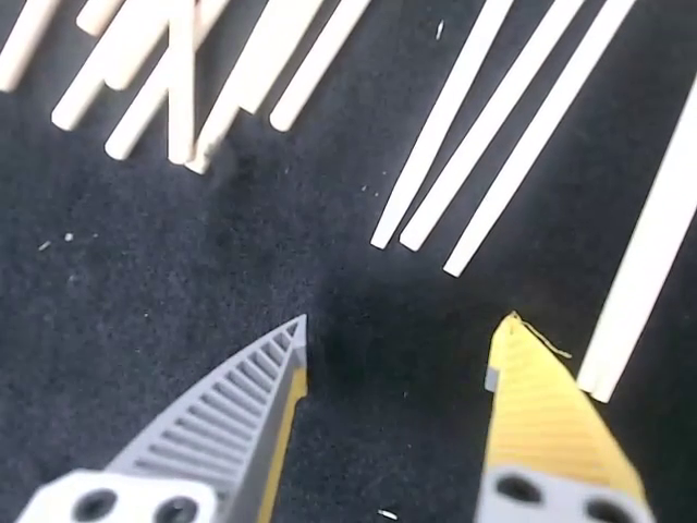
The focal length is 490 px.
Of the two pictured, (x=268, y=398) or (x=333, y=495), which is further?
(x=333, y=495)

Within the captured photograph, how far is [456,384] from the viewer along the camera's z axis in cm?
13.7

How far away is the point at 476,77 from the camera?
0.127 metres

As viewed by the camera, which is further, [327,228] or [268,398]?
[327,228]

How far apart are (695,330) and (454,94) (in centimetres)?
9.0

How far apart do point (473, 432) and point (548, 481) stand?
6.6 centimetres

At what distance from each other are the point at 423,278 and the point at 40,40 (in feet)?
0.391

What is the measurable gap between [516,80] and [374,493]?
0.386 feet

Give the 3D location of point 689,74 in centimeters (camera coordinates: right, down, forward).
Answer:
(9.0, -4.6, 12.5)

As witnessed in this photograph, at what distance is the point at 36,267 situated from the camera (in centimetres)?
13.8

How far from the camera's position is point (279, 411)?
0.101m

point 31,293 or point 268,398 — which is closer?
point 268,398

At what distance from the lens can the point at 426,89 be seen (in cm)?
12.9

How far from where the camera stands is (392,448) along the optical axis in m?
0.139

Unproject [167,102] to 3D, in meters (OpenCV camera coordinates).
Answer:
(-0.045, -0.040, 0.131)

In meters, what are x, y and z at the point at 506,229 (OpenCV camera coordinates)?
(0.045, -0.007, 0.131)

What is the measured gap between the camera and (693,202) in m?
0.127

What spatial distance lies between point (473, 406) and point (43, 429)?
122 millimetres

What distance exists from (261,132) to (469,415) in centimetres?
9.6

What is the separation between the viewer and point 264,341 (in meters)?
0.116

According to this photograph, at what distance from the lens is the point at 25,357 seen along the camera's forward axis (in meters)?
0.141
